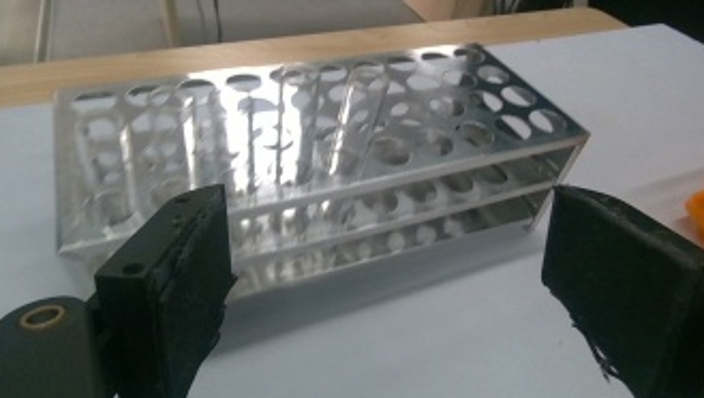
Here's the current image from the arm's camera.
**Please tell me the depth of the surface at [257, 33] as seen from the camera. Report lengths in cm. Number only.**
188

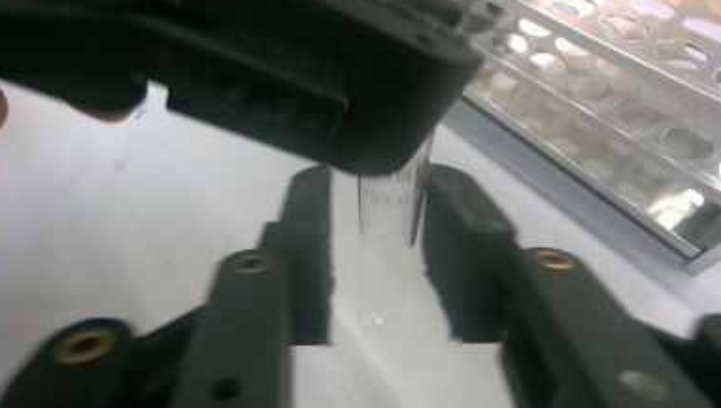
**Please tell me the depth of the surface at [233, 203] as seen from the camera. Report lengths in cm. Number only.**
20

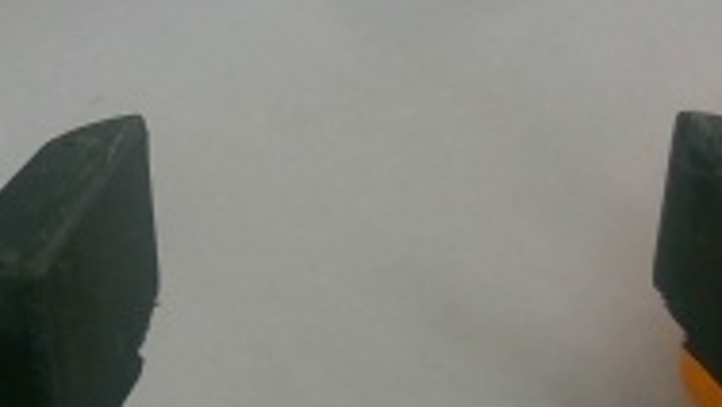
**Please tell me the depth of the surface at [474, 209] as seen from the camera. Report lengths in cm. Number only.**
22

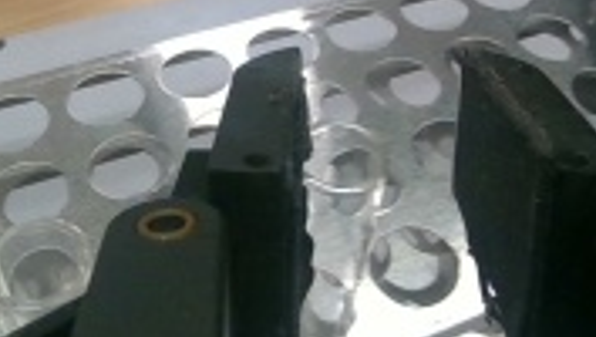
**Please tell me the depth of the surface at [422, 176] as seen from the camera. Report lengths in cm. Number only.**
17

